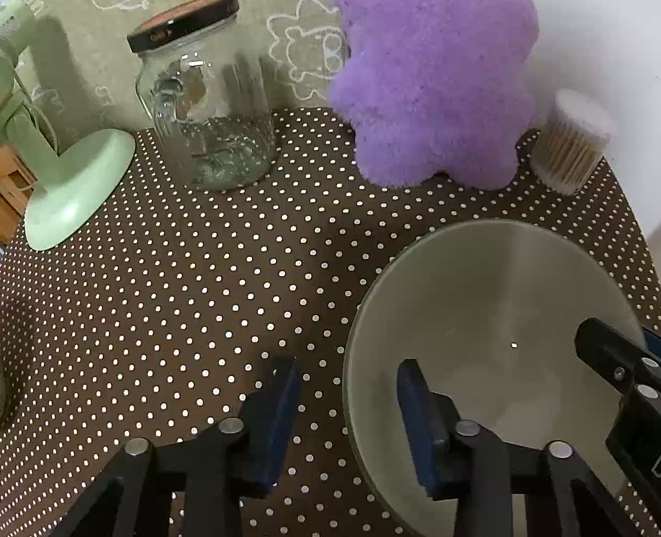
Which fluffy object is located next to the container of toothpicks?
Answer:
A purple plush object is next to the container of toothpicks.
Quick one: how much further out is the spot at pixel (136, 121) than the large grey ceramic bowl located at (490, 336), in mm?
Answer:
162 mm.
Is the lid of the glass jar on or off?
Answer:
The lid is on.
Given 350 mm, is the spot at pixel (520, 192) nearer the camera than that? Yes or no?
Answer:
Yes.
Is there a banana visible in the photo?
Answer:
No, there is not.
Are the camera and the spot at pixel (243, 202) less than 150 mm apart? Yes or no?
Answer:
No.
